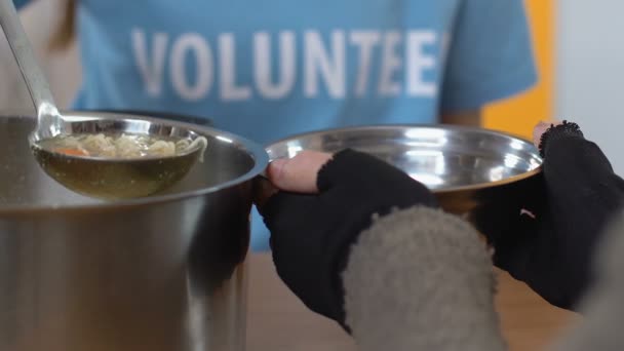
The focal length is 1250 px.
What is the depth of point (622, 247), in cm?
48.0
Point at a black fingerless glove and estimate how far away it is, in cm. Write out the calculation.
Position in the image: (335, 224)
Edge pixels: (285, 283), (384, 162)
Size in the image = √((384 - 285)² + (283 - 162)²) = 156 px
True size ≈ 8.9 cm
Distance = focal length · true size / size in the image = 1250 · 8.9 / 156 = 71.3 cm
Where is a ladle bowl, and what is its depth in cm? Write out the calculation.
Position in the image: (119, 169)
Edge pixels: (37, 159), (201, 155)
Size in the image = √((201 - 37)² + (159 - 155)²) = 164 px
True size ≈ 10.6 cm
Distance = focal length · true size / size in the image = 1250 · 10.6 / 164 = 80.8 cm
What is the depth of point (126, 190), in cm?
80.0
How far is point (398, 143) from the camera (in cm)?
90.9
